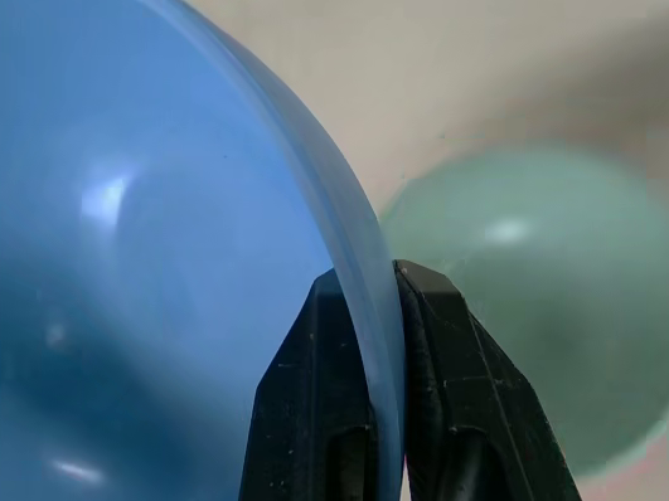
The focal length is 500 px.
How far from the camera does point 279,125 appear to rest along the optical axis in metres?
0.060

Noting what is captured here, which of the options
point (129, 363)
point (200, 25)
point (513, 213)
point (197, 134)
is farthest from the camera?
point (513, 213)

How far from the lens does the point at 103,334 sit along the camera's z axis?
157mm

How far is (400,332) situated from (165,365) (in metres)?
0.103

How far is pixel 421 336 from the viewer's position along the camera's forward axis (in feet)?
0.236

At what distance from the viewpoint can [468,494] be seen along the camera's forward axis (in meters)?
0.062

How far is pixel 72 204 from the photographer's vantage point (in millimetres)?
147

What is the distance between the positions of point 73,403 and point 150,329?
0.040m

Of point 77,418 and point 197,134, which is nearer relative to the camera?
point 197,134

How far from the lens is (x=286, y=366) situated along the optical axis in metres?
0.067

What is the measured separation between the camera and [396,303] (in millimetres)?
75

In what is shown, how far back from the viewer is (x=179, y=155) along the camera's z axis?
0.128 metres

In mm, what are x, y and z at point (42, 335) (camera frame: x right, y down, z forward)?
(-95, 28, 159)

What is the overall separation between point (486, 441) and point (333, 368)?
0.068 feet

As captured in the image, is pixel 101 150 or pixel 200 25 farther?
pixel 101 150

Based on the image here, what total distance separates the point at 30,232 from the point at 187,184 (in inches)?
2.31

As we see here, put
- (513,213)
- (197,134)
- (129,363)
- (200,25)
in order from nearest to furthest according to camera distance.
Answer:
(200,25), (197,134), (129,363), (513,213)

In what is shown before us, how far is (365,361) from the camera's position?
0.064m

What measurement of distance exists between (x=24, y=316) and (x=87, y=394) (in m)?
0.032

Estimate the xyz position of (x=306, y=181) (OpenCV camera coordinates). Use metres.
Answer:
(-0.003, -0.008, 0.060)

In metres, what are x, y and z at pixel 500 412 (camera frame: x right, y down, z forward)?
(0.020, 0.020, 0.062)

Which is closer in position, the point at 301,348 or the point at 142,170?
the point at 301,348
